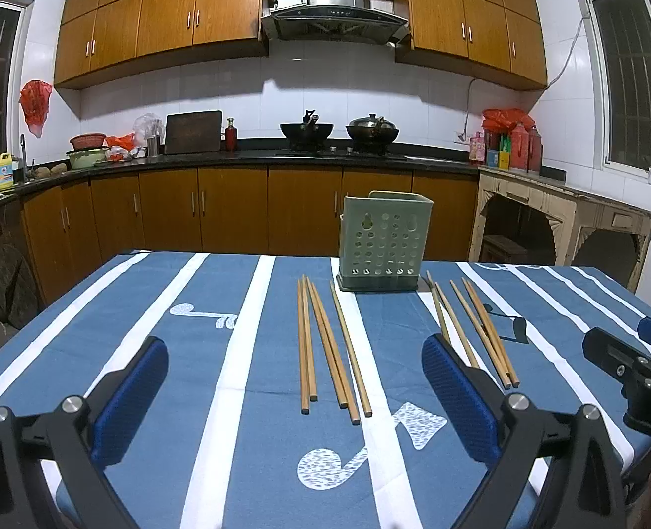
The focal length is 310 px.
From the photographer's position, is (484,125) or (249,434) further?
(484,125)

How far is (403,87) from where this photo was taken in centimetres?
183.5

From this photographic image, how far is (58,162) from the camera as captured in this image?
1555 millimetres

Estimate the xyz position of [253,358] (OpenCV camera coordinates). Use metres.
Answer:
(-0.076, 0.100, 0.307)

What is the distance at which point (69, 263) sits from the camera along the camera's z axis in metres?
1.261

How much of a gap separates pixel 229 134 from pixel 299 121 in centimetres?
47.8

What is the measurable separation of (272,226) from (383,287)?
1205 mm

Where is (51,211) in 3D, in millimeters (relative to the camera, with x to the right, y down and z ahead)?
(-1403, -265, 1078)

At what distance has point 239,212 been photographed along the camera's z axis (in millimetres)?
1550

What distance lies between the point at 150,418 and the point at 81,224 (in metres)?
1.758

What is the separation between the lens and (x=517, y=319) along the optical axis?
0.398 meters

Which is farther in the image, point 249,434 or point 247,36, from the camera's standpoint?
point 247,36

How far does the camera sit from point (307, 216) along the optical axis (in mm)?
1582

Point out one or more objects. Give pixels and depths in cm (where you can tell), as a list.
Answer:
- old pale side table (565,214)
- black kitchen counter (248,157): 149.8 cm
- pale green perforated utensil holder (384,241): 43.9 cm

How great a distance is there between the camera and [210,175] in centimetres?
146.1

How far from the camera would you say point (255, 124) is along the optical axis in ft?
6.175

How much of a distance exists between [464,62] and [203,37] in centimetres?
164.6

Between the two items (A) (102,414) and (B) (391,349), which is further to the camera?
(B) (391,349)
